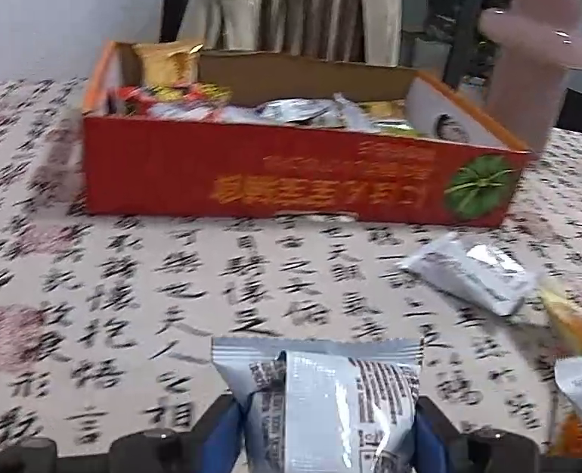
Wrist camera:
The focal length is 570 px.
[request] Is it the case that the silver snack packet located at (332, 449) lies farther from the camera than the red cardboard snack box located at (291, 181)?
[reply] no
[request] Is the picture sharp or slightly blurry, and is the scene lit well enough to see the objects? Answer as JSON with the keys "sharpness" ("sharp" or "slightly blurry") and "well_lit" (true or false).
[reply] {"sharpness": "slightly blurry", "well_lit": true}
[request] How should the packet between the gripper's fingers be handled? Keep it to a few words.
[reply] Grip gently to avoid crushing it
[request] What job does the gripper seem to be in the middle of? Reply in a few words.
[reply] Moving snack packets, probably into the box
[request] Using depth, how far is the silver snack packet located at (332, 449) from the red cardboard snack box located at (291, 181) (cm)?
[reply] about 26.4 cm
